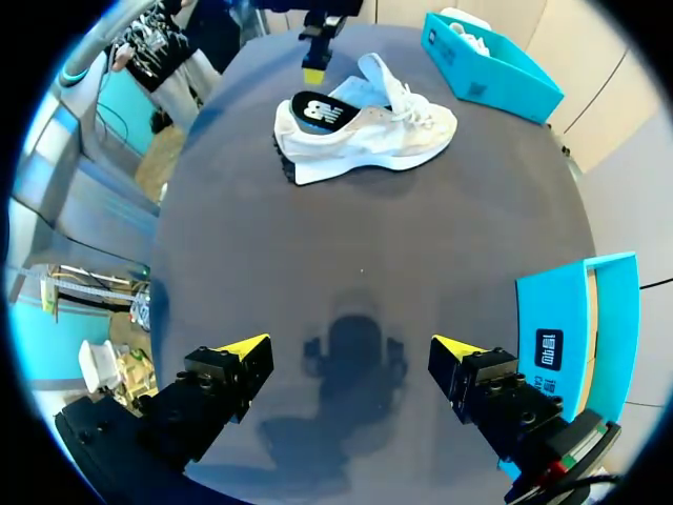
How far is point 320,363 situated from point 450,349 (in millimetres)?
213

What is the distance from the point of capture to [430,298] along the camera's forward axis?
0.278 m

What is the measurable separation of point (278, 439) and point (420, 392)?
221mm

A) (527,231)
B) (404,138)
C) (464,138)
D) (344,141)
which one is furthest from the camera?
(464,138)

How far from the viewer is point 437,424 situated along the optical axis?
0.237 m

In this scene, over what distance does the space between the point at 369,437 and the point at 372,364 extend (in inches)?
4.63

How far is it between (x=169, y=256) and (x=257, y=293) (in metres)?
0.204

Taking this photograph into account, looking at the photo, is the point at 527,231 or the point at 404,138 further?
the point at 527,231

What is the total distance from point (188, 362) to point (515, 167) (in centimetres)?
51.8

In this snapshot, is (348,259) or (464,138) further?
(464,138)

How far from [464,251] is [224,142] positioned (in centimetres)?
47.9

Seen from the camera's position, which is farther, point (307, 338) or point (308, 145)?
point (307, 338)

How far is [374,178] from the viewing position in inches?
12.51

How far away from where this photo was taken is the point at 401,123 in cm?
24.5

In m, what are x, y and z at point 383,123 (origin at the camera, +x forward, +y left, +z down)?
(0.232, -0.038, -0.164)

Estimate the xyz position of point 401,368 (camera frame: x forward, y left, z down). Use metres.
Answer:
(0.259, -0.065, 0.144)

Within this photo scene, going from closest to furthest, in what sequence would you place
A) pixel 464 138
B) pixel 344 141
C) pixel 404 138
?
pixel 344 141 → pixel 404 138 → pixel 464 138

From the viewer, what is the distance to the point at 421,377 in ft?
0.839

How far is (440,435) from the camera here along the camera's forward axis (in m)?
0.232

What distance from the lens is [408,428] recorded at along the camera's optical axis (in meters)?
0.238

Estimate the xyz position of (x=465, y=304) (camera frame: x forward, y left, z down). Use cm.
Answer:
(27.5, -15.8, 6.4)

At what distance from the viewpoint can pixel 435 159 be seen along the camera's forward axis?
324 mm

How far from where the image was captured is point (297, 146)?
252 mm
